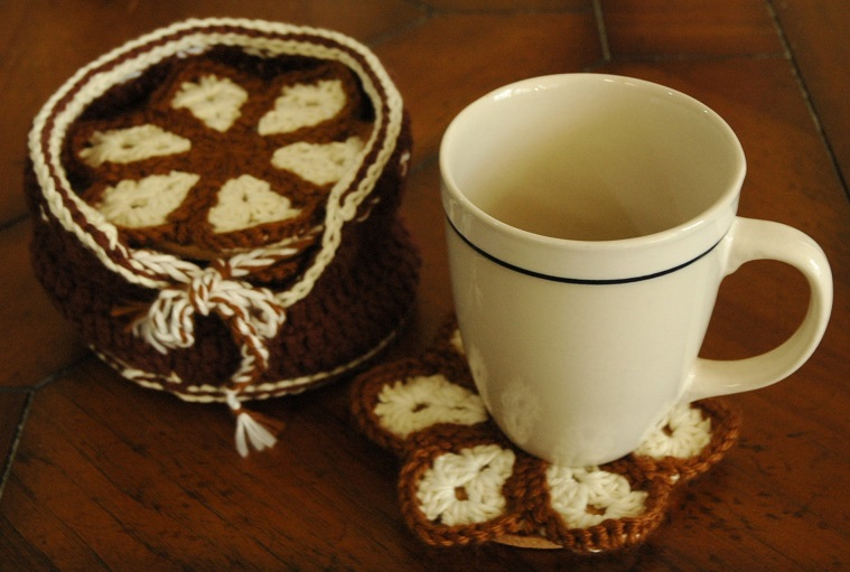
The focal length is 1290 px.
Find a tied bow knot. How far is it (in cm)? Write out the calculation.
Position in the image: (241, 324)
Edge pixels: (187, 274), (274, 442)
Apparent size = √((274 - 187)² + (442 - 274)²) = 189 px
Real size ≈ 6.1 cm
Distance from the camera = focal length · real size / apparent size = 1290 · 6.1 / 189 = 41.6 cm
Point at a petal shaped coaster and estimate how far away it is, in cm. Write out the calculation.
Position in the image: (510, 478)
Edge pixels: (362, 428), (704, 471)
Apparent size = √((704 - 362)² + (471 - 428)²) = 345 px
Real size ≈ 10.7 cm
Distance from the camera = focal length · real size / apparent size = 1290 · 10.7 / 345 = 40.0 cm
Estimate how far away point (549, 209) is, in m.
0.426
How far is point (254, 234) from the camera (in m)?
0.418
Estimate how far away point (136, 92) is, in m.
0.500
